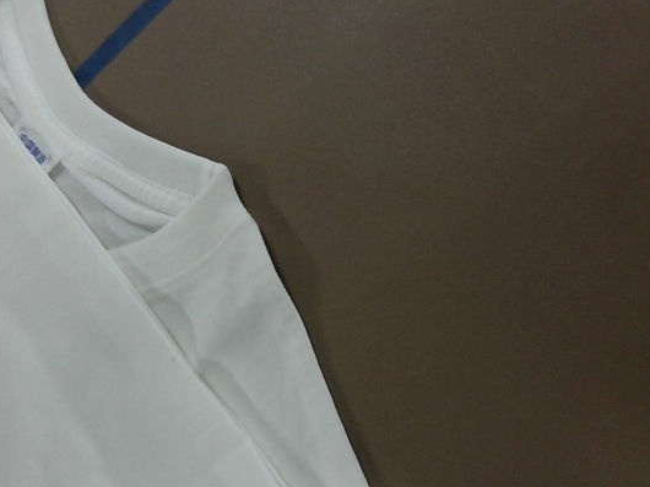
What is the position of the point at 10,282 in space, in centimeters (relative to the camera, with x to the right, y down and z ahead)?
(-14.7, 1.8, 26.1)

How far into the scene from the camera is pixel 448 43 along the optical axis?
0.714ft

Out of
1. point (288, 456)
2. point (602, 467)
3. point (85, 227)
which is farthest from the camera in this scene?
point (85, 227)

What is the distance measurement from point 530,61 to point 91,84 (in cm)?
18.7

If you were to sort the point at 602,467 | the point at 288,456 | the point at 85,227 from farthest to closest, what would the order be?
the point at 85,227, the point at 288,456, the point at 602,467

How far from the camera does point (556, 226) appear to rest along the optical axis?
0.676 feet

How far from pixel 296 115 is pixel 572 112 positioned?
10.4cm

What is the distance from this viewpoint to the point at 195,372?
0.24 meters

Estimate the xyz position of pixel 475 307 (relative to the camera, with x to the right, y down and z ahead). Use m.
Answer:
(0.055, 0.024, 0.212)

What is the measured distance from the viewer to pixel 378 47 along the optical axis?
22.3 centimetres

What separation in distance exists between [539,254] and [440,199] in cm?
4.0

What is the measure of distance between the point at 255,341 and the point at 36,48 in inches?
6.77

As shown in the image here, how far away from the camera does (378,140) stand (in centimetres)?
22.1

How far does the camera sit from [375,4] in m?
0.22

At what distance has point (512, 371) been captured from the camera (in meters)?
0.21

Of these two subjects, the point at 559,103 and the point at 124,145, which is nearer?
the point at 559,103

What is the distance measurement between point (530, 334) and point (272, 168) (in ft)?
0.38

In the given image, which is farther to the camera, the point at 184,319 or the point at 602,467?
the point at 184,319

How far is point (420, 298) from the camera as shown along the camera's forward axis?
0.22 meters

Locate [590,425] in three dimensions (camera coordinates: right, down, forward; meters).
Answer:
(0.092, 0.063, 0.201)

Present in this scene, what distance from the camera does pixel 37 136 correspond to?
0.848ft

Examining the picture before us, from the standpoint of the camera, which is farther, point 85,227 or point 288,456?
point 85,227

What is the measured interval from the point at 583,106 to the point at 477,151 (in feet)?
0.13
